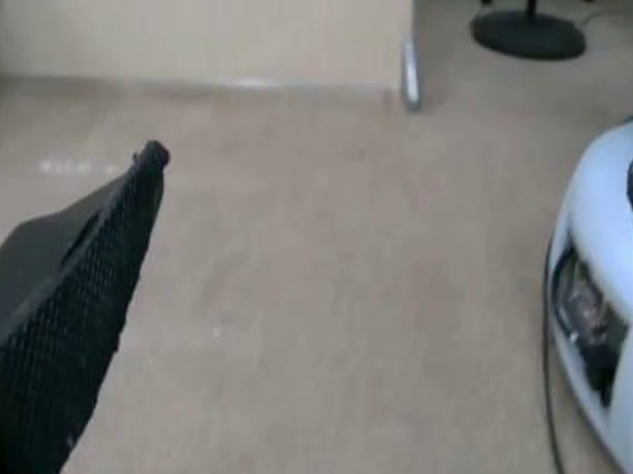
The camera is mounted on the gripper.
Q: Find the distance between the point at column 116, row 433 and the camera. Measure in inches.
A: 27.5 in
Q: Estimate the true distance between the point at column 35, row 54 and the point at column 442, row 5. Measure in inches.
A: 58.2 in
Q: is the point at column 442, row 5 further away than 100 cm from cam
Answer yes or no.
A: Yes
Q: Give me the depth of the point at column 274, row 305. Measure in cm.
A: 86.7 cm
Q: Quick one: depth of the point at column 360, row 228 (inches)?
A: 39.9 in
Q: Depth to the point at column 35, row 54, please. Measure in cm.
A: 151.6 cm
